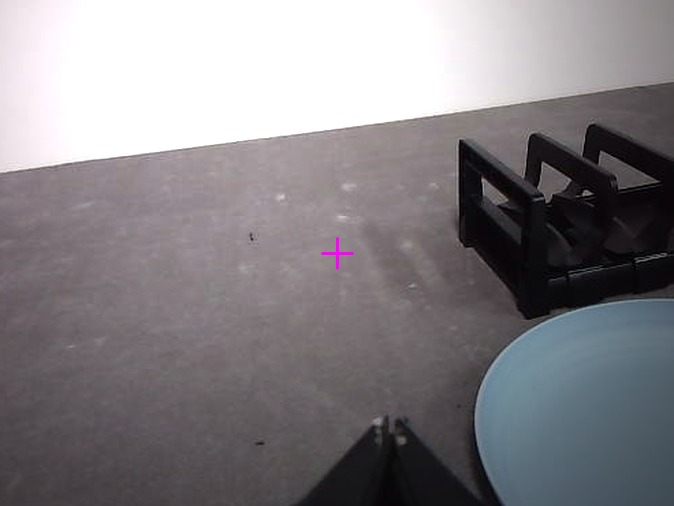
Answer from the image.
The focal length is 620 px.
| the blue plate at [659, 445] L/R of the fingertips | right |
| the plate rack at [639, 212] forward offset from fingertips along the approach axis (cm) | 35 |
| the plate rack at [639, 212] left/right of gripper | right |
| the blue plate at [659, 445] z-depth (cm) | 28 |
